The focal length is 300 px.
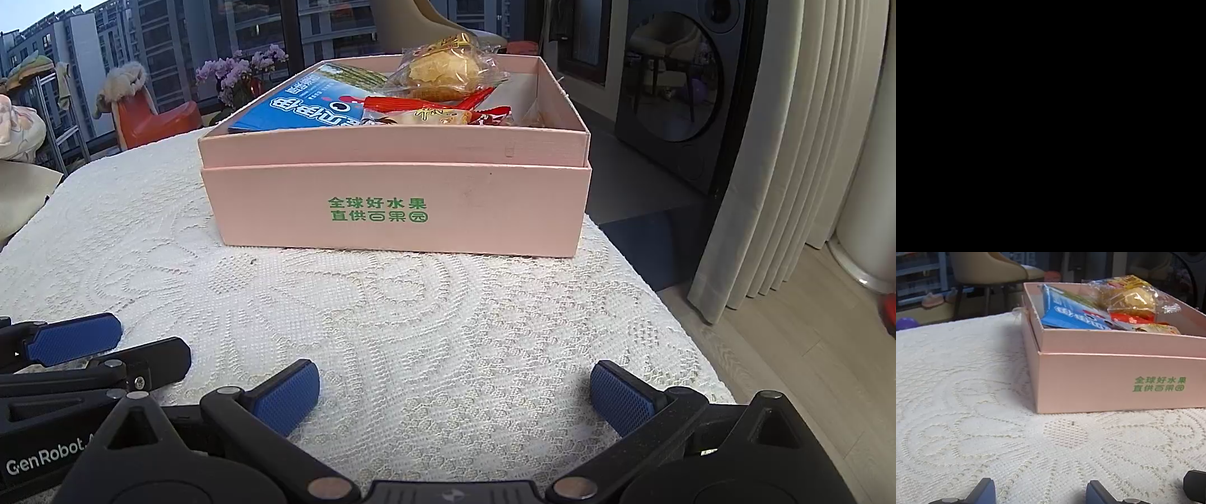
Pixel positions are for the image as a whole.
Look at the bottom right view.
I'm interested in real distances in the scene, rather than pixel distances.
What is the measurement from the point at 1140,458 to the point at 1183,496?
0.134 feet

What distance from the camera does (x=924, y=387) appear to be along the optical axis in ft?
0.851

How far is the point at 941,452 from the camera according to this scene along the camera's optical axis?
0.608ft

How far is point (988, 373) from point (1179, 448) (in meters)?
0.188

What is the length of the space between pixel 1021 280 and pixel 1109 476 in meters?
1.676

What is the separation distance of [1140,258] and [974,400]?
1762 mm

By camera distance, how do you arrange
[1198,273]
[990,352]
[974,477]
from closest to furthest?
[974,477] < [990,352] < [1198,273]

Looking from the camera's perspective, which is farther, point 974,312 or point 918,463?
point 974,312

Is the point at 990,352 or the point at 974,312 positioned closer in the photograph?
the point at 990,352

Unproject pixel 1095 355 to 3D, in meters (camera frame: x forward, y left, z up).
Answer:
(0.213, -0.032, 0.016)

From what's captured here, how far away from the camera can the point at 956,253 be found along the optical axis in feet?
5.131

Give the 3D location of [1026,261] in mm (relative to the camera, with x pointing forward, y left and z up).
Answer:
(2512, 210, 1043)

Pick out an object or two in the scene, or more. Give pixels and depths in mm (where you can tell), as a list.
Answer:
- beige chair [982, 259]: 1524 mm
- white lace tablecloth [898, 425]
- blue snack packet [1069, 314]: 256 mm
- pink box [1141, 385]: 231 mm
- clear-wrapped yellow pastry [1129, 298]

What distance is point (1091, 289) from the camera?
0.377m

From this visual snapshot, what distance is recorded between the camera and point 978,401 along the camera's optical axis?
24.3 cm

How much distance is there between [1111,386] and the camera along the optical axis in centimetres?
22.7

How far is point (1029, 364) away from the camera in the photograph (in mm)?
278

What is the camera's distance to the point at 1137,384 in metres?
0.229
